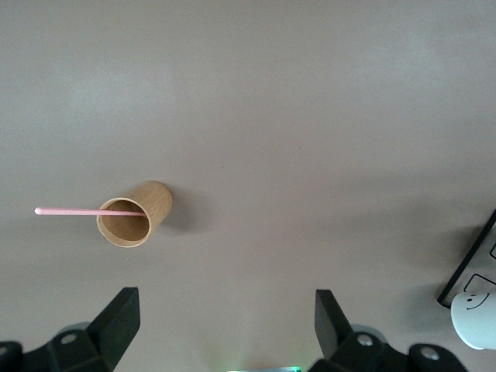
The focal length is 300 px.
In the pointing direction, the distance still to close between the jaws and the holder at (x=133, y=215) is 35.6 cm.
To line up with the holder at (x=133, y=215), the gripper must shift left.
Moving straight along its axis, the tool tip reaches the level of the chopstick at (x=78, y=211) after 23.6 cm.
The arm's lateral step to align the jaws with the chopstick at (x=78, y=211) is 21.5 cm left.
